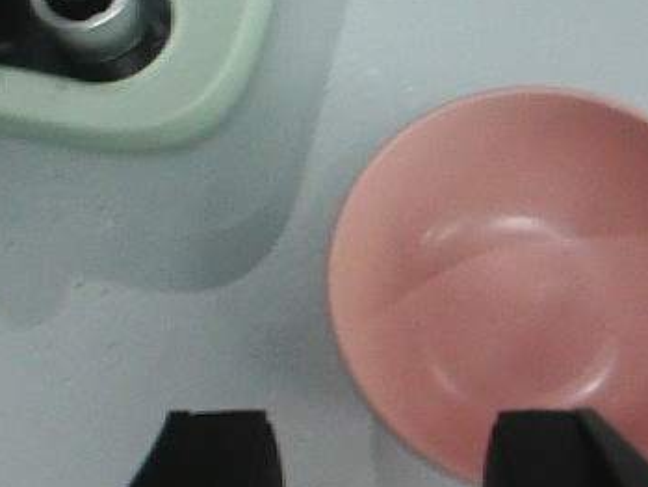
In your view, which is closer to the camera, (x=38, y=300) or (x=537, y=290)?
(x=537, y=290)

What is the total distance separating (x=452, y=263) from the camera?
334mm

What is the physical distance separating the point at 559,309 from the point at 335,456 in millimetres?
98

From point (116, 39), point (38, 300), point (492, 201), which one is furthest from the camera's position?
point (38, 300)

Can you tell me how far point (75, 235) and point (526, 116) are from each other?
18.1 centimetres

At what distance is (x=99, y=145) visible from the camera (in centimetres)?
33.4

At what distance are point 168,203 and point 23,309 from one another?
6.8cm

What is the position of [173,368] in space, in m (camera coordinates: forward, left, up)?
(0.348, 0.057, -0.047)

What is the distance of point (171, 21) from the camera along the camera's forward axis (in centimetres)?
32.5

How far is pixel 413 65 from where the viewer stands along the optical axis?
378mm

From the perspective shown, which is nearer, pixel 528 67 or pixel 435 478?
pixel 435 478

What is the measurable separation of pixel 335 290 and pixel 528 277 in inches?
3.46

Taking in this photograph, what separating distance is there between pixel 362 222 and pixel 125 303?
11.1 cm

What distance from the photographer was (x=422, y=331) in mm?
325

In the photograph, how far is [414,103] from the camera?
14.70 inches

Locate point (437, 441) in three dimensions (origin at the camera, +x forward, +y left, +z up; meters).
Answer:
(0.284, -0.035, -0.062)

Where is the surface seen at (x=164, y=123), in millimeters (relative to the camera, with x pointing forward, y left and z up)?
(316, 55, 41)

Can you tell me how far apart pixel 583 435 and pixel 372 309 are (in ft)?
0.645

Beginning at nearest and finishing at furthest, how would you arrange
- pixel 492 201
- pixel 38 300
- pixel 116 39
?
pixel 116 39 < pixel 492 201 < pixel 38 300

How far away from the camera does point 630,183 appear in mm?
325

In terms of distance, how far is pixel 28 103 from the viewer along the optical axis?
320 millimetres

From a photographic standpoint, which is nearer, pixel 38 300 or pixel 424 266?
pixel 424 266

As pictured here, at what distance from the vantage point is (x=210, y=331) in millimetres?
352
